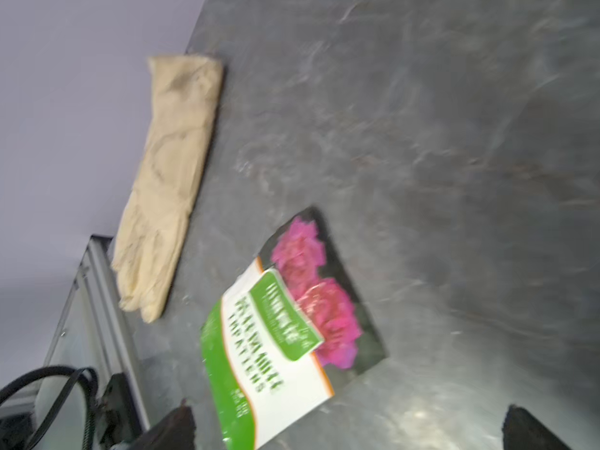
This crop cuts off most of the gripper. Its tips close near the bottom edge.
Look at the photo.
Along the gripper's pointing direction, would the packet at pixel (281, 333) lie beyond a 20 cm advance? Nope.
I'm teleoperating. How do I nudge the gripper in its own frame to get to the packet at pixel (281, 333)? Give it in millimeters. 42 mm left, 53 mm down and 100 mm forward.
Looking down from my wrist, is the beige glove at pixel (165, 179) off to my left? Yep.
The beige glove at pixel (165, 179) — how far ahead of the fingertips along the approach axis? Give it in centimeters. 24.4 cm.
